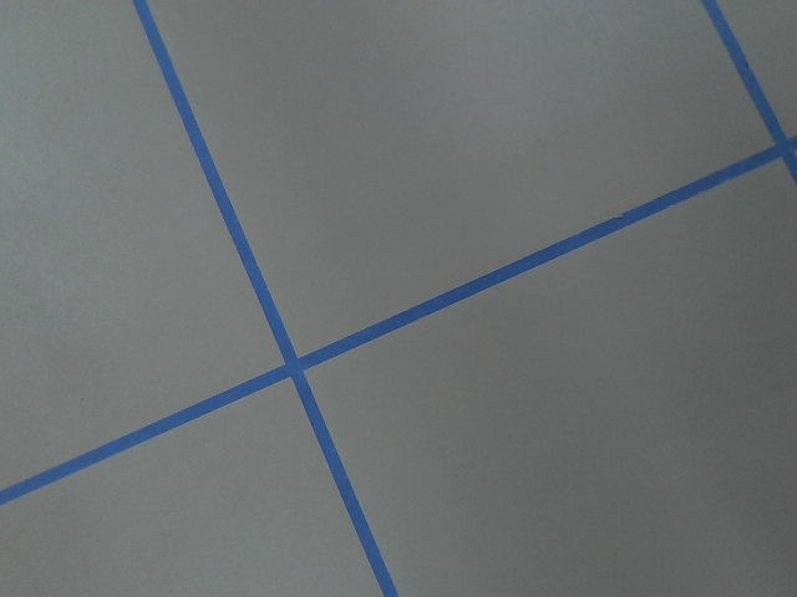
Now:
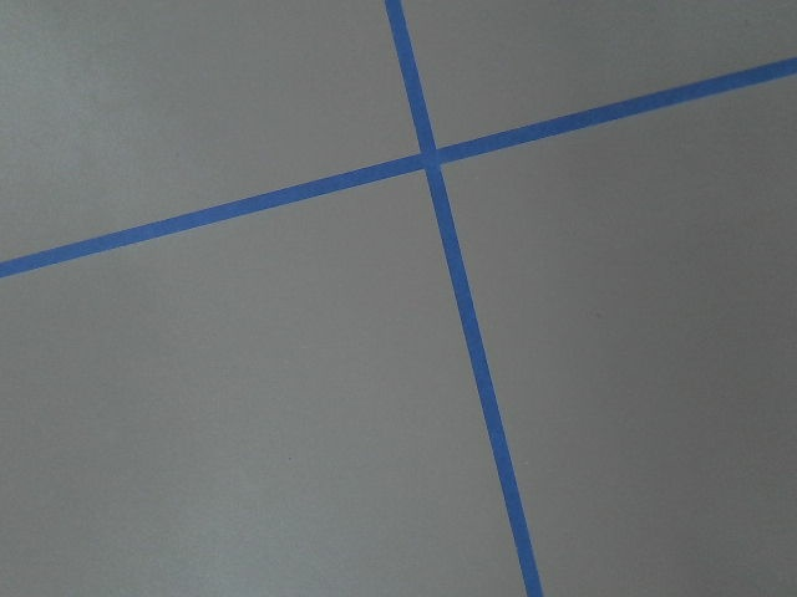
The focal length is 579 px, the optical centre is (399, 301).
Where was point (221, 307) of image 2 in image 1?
[135, 525]
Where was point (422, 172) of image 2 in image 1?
[289, 379]
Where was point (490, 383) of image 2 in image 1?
[377, 551]
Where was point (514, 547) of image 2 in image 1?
out of view
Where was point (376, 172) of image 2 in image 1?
[251, 386]
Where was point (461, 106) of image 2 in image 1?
[311, 320]
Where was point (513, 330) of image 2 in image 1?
[388, 501]
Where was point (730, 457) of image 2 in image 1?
[592, 579]
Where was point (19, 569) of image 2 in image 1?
out of view
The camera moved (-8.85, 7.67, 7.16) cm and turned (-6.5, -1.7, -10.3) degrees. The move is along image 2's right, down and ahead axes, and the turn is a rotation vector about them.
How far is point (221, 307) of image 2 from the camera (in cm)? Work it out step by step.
In image 1: (135, 525)
Lens distortion: small
With the camera's turn undone = (135, 525) rotated by (6.5, 1.7, 10.3) degrees = (135, 404)
Disparity in y = 404 - 307 = 97 px
Pixels from centre = 404 - 301 = 103 px
Depth = (focal length * move down - pixels from centre * move ahead) / disparity = (579 * 7.67 - 103 * 7.16) / 97 = (4440.93 - 737.48) / 97 = 3703.45 / 97 = 38.2 cm
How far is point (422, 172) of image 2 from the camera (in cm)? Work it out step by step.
In image 1: (289, 379)
Lens distortion: small
With the camera's turn undone = (289, 379) rotated by (6.5, 1.7, 10.3) degrees = (301, 294)
Disparity in y = 294 - 172 = 122 px
Pixels from centre = 294 - 301 = -7 px
Depth = (focal length * move down - pixels from centre * move ahead) / disparity = (579 * 7.67 - (-7) * 7.16) / 122 = (4440.93 - (-50.12)) / 122 = 4491.05 / 122 = 36.8 cm
